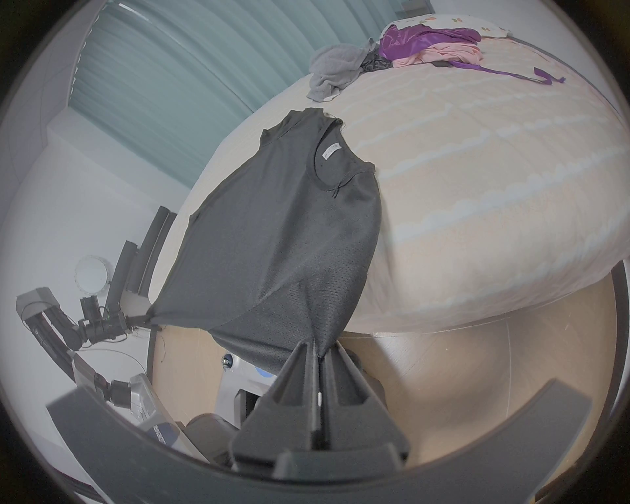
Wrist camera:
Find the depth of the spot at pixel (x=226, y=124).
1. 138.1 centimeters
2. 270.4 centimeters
1
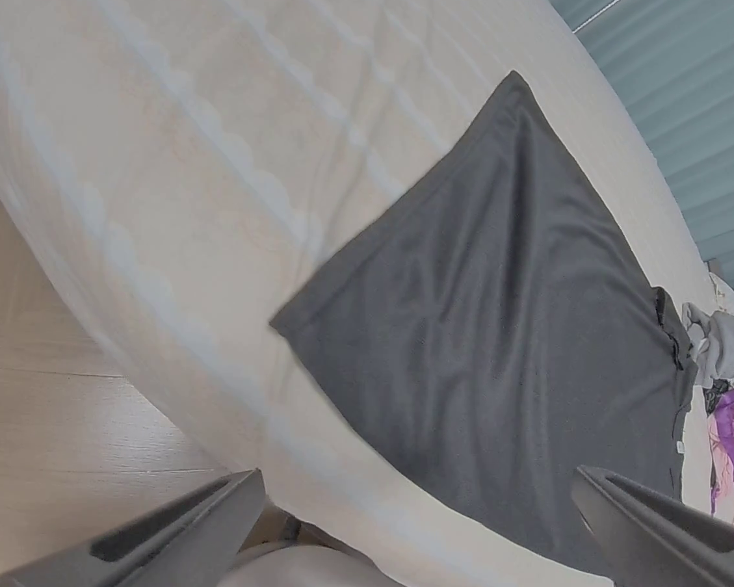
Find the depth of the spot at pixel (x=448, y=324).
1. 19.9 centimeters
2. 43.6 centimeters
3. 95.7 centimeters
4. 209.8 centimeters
1
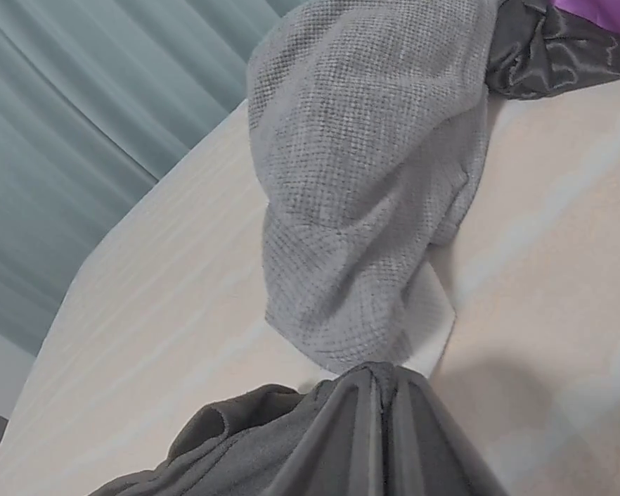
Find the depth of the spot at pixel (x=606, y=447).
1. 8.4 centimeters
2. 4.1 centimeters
1
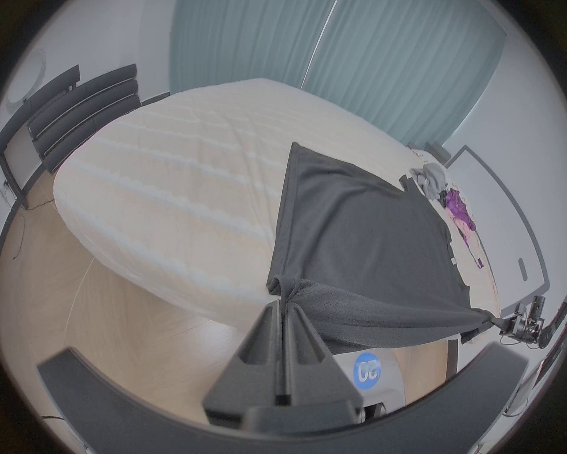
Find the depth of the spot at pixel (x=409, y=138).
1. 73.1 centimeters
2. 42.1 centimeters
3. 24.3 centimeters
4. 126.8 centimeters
4
